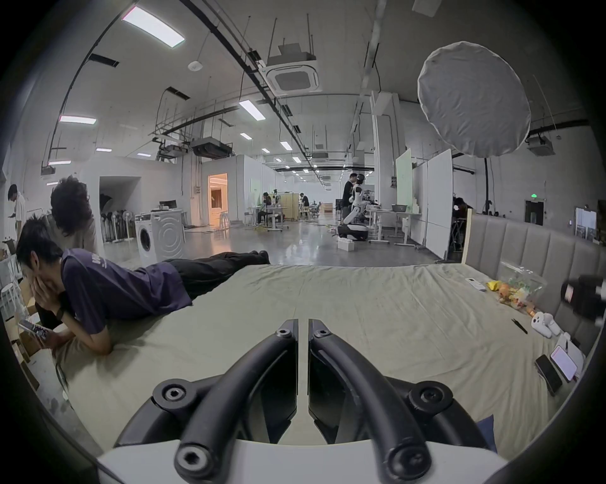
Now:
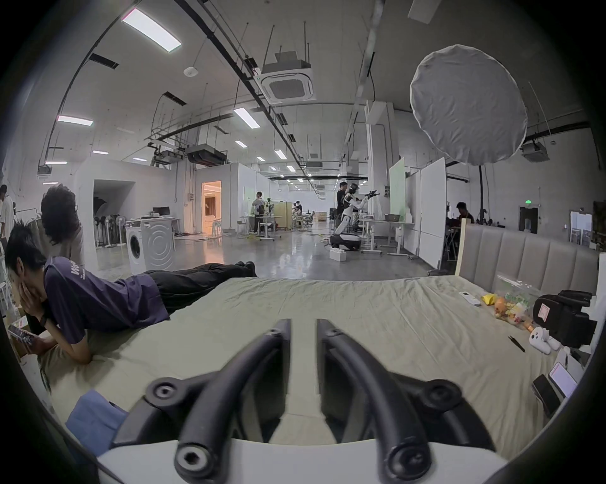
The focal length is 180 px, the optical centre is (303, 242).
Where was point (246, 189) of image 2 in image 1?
[252, 181]
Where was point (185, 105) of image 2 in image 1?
[188, 99]
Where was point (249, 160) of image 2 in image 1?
[255, 152]
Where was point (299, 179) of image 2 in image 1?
[305, 170]
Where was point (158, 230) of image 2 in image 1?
[168, 222]
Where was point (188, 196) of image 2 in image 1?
[194, 189]
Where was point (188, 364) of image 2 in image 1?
[216, 345]
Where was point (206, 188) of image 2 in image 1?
[212, 181]
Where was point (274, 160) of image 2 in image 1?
[279, 151]
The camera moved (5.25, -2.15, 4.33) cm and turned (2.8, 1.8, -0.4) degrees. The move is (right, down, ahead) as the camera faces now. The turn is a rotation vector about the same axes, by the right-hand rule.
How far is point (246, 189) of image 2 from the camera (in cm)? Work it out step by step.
Match in image 1: (252, 181)
Lens distortion: small
Corrected for the turn = (252, 181) rotated by (-2.8, -1.8, 0.4) degrees = (247, 190)
Shift in x = 247 - 246 = 1 px, too small to triangulate
Depth ≈ 711.5 cm
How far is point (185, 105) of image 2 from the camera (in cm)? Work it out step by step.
Match in image 1: (188, 99)
Lens distortion: too large to triangulate
Depth ≈ 395.1 cm
